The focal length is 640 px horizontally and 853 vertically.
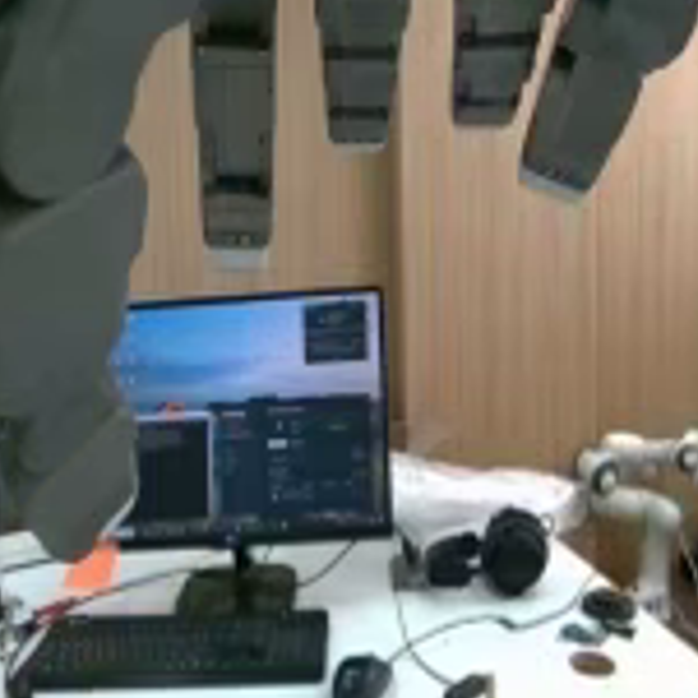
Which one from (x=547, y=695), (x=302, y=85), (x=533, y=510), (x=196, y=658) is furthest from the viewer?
(x=302, y=85)

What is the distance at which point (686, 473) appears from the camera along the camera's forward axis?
264.3 centimetres

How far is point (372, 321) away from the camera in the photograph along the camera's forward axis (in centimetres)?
107.1

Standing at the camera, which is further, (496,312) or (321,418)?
(496,312)

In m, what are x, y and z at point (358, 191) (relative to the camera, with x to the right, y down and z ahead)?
(0.036, -0.496, 2.671)

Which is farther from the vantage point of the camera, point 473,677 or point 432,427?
point 432,427

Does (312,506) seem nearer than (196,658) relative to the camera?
No

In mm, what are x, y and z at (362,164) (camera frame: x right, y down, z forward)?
(55, -582, 2668)

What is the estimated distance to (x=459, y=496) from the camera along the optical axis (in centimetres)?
115.6

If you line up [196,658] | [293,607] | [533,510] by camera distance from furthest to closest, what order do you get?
[533,510]
[293,607]
[196,658]

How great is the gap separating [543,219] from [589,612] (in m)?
1.95

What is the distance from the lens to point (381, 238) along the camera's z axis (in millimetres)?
2698

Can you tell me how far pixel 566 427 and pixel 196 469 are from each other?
2111 mm

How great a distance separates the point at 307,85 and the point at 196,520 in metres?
1.87

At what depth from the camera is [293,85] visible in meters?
2.61

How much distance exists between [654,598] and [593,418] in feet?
1.97

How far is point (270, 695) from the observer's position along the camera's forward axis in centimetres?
82.6

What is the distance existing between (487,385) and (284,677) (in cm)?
200.5

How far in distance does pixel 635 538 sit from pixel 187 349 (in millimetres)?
2397

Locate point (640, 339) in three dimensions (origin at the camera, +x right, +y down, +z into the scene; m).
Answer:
(1.280, -0.030, 2.838)

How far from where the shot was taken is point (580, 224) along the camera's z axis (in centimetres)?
276.3

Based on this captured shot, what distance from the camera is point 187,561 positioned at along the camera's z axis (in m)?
1.24

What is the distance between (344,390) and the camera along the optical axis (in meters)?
1.07
